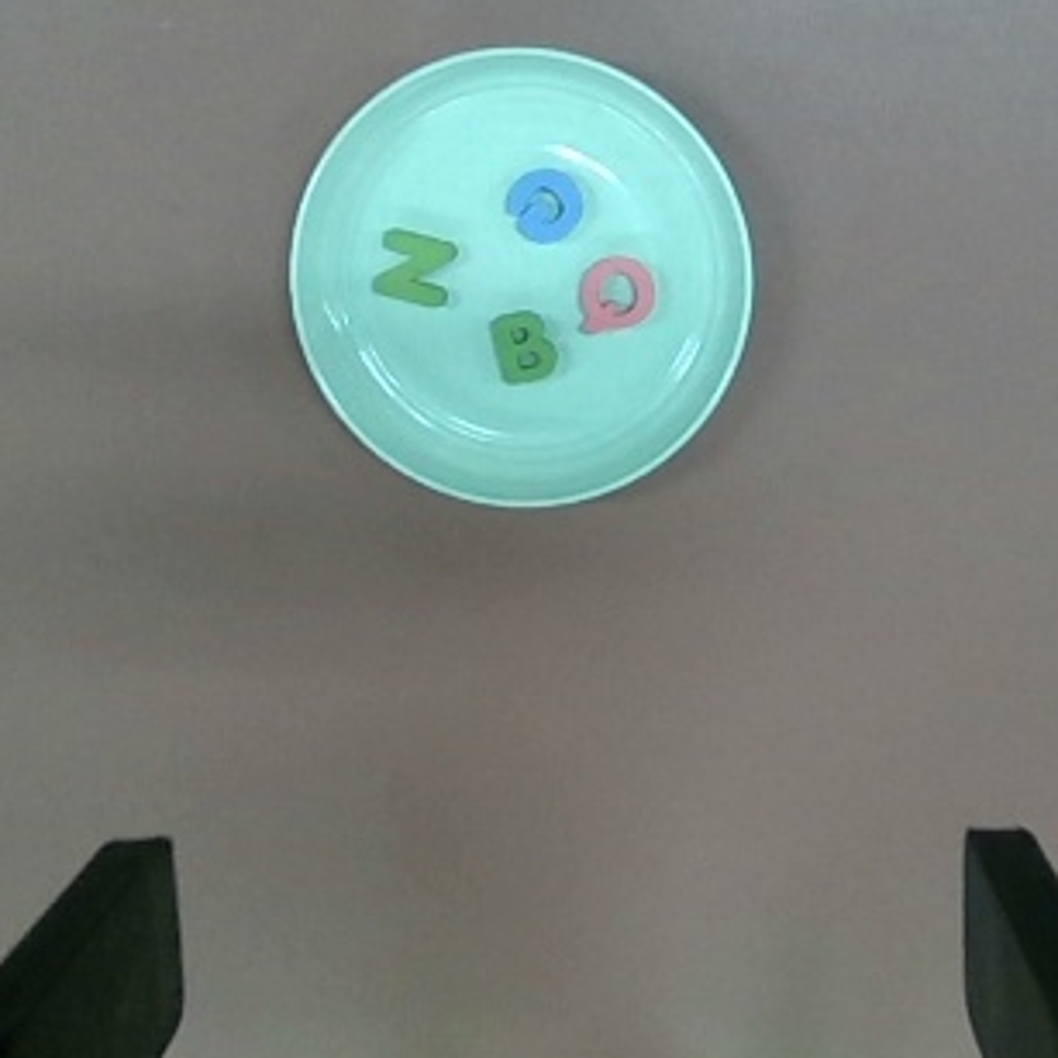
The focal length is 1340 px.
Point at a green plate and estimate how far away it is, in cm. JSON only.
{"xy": [518, 242], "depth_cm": 59.1}
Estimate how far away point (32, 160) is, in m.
0.592
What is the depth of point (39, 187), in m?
0.594
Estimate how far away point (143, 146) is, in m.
0.589
